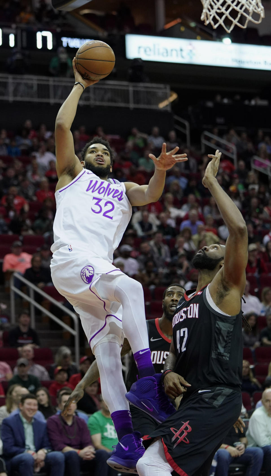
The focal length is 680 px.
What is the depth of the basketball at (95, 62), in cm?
500.4
